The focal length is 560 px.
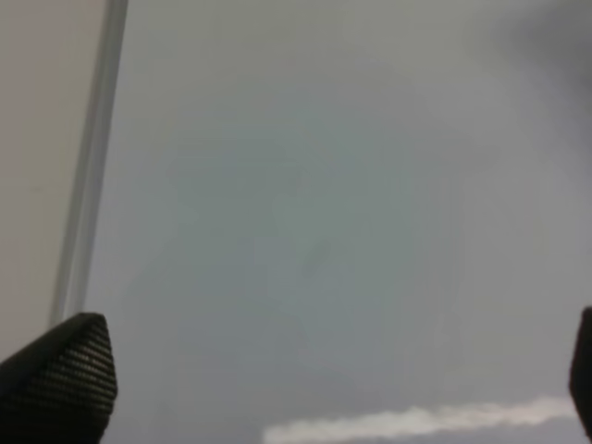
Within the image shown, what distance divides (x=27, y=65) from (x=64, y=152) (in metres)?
0.092

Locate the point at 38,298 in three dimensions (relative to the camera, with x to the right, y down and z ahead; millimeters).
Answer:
(-189, 52, 408)

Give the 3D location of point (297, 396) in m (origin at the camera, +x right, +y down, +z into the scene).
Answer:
(-0.002, 0.112, 0.369)

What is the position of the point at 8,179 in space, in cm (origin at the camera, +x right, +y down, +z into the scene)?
(-22.7, -3.5, 44.0)

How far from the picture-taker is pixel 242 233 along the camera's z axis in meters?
0.420

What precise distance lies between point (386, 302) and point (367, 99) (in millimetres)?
174

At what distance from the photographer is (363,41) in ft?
1.615

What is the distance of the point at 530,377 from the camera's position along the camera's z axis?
0.372m

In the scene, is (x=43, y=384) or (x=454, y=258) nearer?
(x=43, y=384)

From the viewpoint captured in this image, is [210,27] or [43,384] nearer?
[43,384]

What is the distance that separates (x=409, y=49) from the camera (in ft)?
1.595

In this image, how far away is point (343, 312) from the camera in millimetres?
391

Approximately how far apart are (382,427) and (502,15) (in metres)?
0.363

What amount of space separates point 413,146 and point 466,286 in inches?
4.71

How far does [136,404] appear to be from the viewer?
0.376 meters

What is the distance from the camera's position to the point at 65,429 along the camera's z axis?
106mm

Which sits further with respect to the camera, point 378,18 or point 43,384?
point 378,18

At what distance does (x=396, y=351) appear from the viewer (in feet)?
1.242

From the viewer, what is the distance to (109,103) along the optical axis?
1.585ft

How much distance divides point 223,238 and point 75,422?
31.2 centimetres

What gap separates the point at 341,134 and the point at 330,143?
0.041ft
